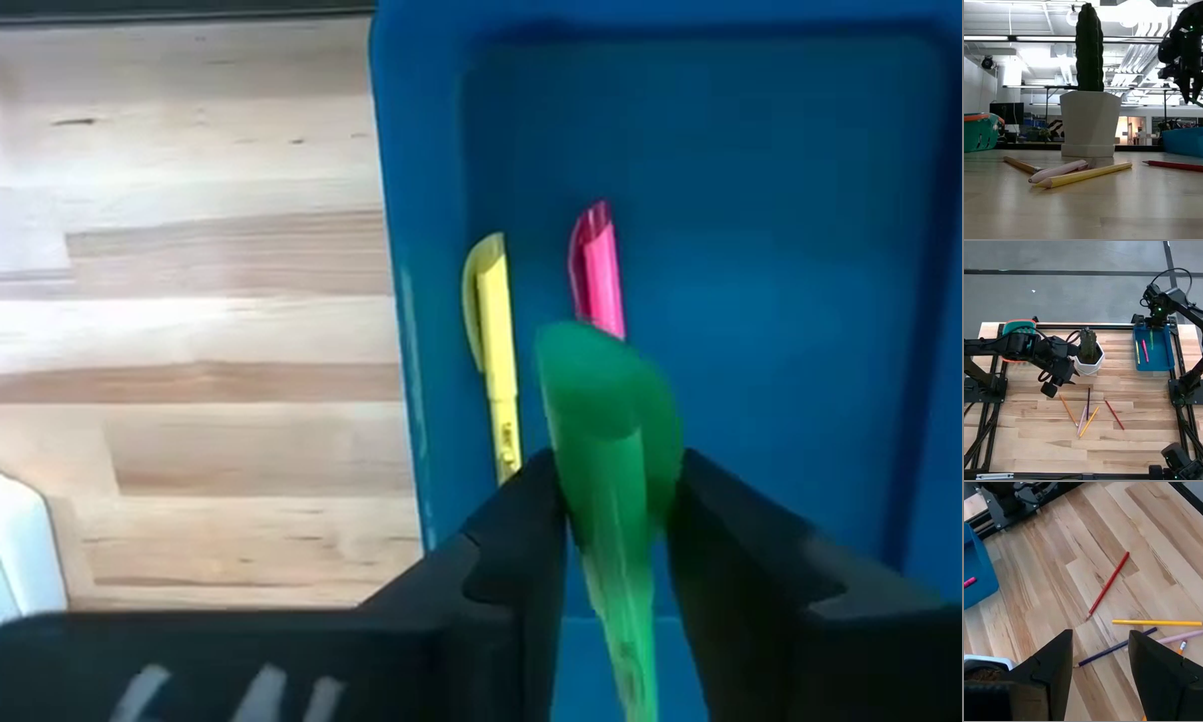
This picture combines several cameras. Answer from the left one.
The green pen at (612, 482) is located 1.8 centimetres from the end effector's fingertips.
